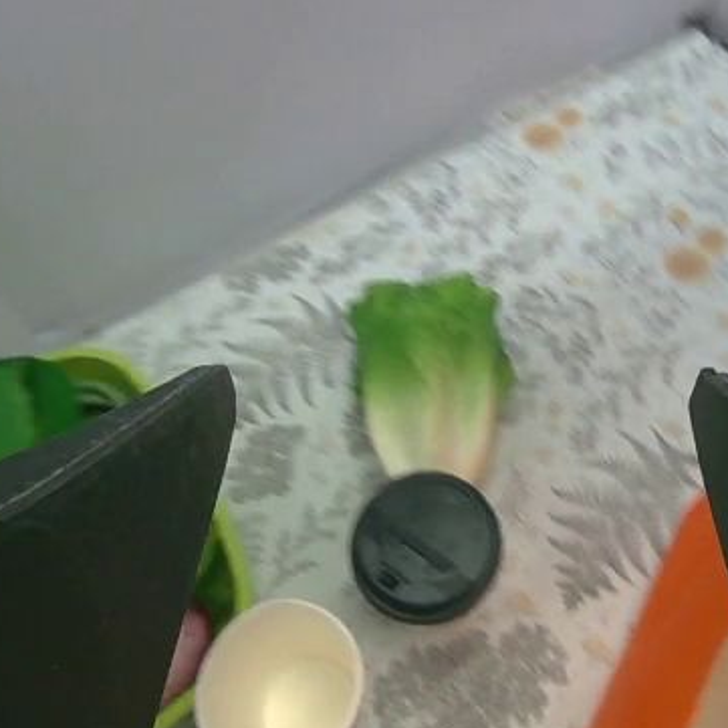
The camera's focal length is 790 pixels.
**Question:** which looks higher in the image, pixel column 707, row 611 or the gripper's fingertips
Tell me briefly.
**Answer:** The gripper's fingertips are higher in the image.

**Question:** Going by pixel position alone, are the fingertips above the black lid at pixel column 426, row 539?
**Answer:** Yes.

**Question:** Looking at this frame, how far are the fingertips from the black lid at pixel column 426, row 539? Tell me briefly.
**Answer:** Approximately 33.4 cm.

